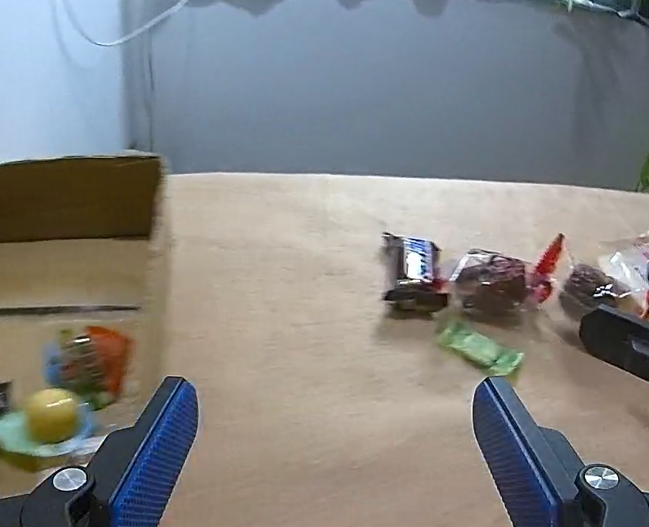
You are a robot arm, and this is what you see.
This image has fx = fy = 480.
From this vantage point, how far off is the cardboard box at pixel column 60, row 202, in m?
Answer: 0.293 m
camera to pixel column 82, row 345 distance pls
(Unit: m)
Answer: 0.206 m
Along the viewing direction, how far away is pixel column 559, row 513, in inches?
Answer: 2.6 in
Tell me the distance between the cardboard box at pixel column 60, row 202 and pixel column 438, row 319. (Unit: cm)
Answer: 26.4 cm
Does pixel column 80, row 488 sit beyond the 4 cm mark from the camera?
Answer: yes
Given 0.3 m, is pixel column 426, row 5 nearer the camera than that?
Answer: no
